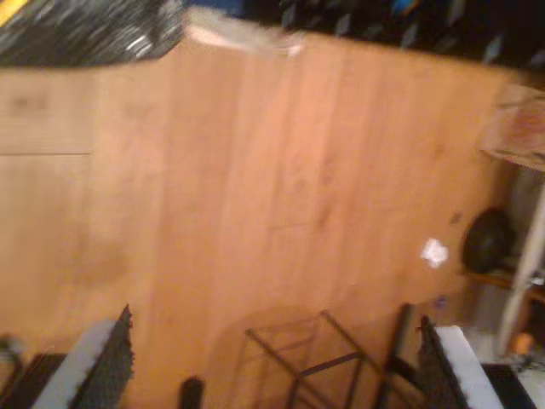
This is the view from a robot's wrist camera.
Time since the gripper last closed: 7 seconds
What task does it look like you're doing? Possibly picking up litter from the floor
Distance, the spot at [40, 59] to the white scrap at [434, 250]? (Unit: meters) Around 0.569 meters, point to point.
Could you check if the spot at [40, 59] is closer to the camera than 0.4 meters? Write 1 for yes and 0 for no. 1
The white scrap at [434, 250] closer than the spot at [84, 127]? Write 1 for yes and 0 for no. 0
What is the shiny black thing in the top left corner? What looks like a black plastic bag
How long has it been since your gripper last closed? It has been 7 seconds since my gripper last closed.
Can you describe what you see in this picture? I see a blurry view of a light wooden floor with a dark metal frame at the bottom, a black plastic-looking item at the top left, clutter along the right side, and my gripper's fingers at the lower edges.
